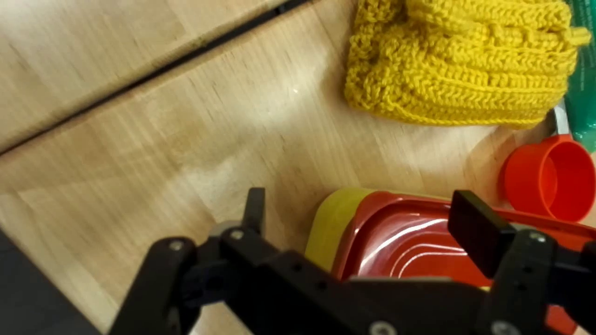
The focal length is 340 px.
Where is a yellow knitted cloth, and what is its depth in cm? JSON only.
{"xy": [465, 70], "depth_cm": 21.4}
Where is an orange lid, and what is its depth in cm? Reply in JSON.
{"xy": [409, 237], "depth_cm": 18.4}
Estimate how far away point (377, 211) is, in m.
0.174
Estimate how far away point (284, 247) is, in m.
0.257
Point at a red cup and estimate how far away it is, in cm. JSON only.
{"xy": [549, 179], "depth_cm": 31.7}
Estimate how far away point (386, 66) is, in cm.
20.5
